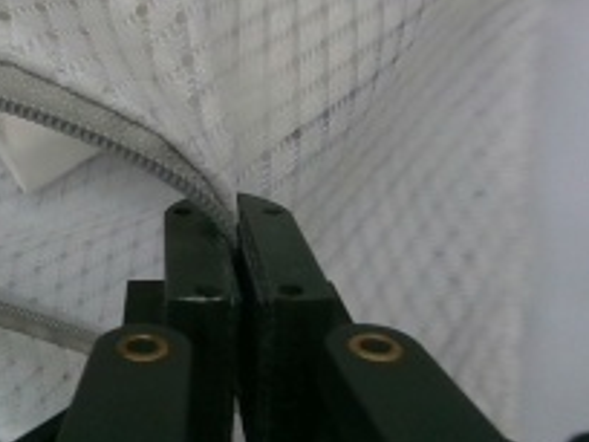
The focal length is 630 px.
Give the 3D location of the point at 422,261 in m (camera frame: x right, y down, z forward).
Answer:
(0.032, 0.010, 0.170)

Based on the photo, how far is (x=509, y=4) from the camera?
8.60 inches

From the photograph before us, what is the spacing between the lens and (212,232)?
9.6cm

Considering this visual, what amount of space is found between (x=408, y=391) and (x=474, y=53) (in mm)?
162

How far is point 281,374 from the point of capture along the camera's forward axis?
8.0 cm

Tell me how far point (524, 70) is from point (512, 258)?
6.6 cm

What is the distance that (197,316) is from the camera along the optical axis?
79 mm

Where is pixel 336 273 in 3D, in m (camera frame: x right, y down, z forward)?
(0.009, 0.013, 0.161)

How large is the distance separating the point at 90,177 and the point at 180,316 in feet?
0.31

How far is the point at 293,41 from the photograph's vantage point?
0.16 metres

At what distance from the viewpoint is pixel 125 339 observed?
70 mm

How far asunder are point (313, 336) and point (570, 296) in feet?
0.37

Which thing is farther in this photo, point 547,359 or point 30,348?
point 547,359

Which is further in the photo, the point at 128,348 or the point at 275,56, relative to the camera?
the point at 275,56

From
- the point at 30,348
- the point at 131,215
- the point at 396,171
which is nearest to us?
the point at 30,348

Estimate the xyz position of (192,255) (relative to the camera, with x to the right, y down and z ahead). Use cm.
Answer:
(-1.5, 0.5, 8.8)

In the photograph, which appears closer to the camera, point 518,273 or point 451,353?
point 451,353

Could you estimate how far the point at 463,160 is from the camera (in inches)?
7.45

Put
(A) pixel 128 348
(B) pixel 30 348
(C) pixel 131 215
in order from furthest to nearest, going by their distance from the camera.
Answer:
1. (C) pixel 131 215
2. (B) pixel 30 348
3. (A) pixel 128 348

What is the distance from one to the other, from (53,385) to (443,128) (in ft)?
0.42

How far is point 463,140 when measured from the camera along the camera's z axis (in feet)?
0.63

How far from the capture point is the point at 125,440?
0.06m

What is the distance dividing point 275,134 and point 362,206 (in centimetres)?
3.3
